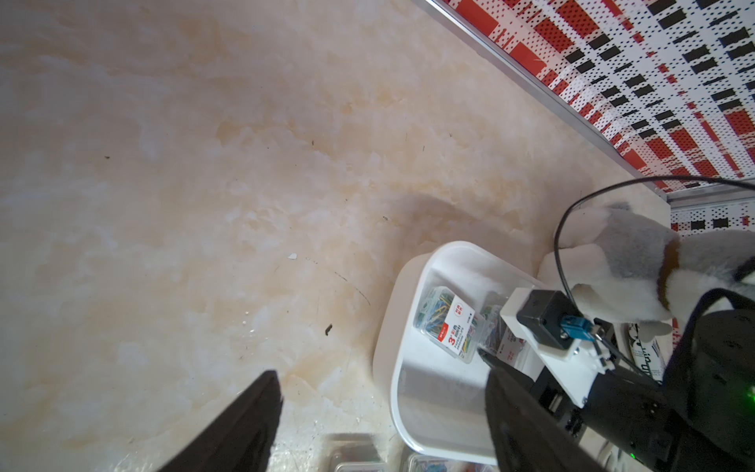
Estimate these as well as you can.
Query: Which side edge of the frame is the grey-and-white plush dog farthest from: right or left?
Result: left
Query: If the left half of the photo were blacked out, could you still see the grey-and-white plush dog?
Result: yes
